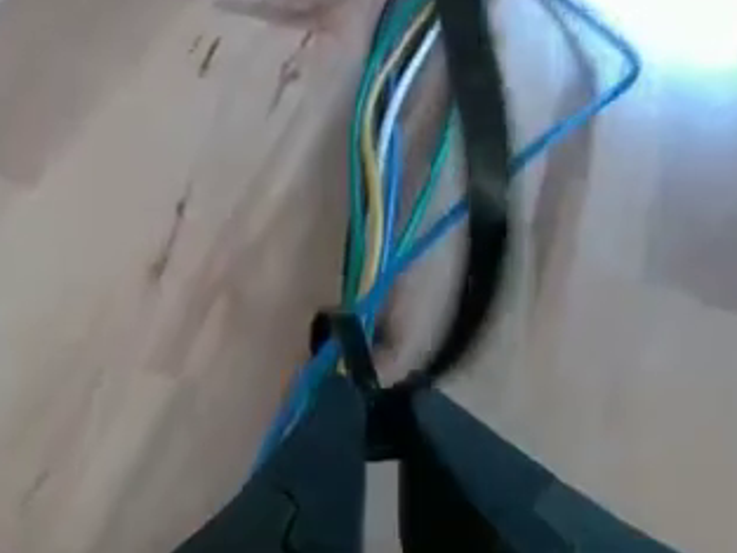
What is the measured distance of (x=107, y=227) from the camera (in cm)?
16.2

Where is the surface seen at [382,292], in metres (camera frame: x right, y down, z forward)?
(0.002, 0.004, 0.160)

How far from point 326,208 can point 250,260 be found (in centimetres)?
2.3

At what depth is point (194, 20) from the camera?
0.215 metres

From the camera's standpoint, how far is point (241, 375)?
0.469 ft

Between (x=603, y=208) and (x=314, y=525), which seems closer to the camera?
(x=314, y=525)

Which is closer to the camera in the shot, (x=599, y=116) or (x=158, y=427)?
(x=158, y=427)

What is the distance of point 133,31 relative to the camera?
0.680 ft

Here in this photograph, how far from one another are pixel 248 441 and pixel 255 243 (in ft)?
0.154

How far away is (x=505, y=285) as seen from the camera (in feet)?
0.543

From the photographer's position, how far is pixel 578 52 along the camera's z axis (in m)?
0.224

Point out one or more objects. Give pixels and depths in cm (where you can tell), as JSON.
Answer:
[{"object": "cables", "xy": [403, 85]}, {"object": "thin black ziptie", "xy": [474, 123], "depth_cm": 19.9}]

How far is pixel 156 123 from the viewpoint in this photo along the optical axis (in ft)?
0.606

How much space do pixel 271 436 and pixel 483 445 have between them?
0.060 metres

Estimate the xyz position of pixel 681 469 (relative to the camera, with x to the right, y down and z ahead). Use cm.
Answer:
(5.5, 3.5, 14.2)

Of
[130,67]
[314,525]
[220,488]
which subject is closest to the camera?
[314,525]

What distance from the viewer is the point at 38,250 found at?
0.508ft

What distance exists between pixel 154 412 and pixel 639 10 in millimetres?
191
